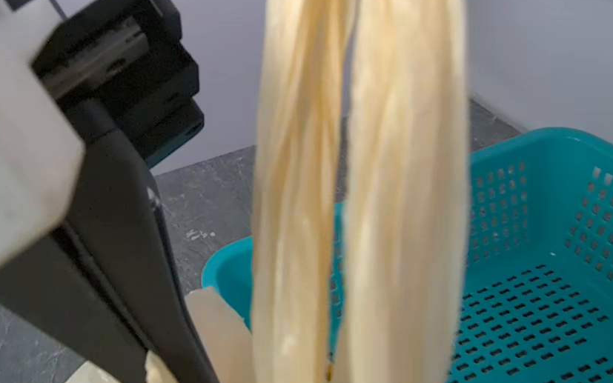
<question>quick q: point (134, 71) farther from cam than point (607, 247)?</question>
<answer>No.</answer>
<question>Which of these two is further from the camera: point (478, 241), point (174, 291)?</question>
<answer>Point (478, 241).</answer>
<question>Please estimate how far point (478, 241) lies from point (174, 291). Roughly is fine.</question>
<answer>413 millimetres.</answer>
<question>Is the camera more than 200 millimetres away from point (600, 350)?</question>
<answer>Yes.</answer>
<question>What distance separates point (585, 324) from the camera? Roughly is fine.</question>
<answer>449 millimetres.</answer>
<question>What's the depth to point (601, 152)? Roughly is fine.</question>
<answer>451 millimetres.</answer>
